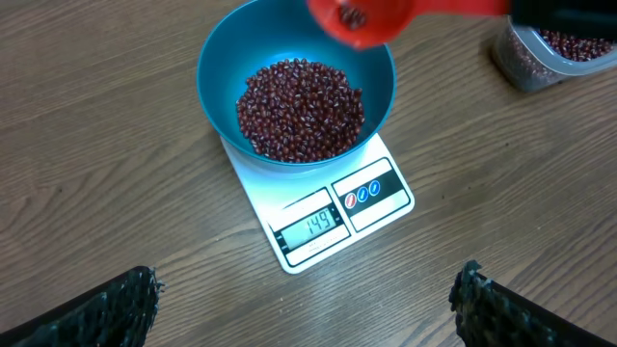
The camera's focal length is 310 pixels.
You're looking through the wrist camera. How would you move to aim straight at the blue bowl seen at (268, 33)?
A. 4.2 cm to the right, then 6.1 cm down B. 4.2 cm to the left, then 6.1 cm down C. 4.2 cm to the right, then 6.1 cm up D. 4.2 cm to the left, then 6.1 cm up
D
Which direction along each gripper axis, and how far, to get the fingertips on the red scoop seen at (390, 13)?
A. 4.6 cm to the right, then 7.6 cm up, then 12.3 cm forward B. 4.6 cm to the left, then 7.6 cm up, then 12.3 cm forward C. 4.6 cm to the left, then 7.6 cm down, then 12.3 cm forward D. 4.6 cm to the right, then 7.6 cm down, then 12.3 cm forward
A
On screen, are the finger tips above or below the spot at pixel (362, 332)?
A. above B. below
A
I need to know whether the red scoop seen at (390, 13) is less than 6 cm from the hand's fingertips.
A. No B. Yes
A
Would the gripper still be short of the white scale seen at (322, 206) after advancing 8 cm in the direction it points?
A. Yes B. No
A
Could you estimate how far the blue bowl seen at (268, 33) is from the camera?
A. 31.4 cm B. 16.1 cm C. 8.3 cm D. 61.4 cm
A
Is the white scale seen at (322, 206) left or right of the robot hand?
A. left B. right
B
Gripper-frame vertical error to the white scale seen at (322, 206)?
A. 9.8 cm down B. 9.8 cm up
A
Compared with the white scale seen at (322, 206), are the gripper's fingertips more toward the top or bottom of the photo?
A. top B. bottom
B
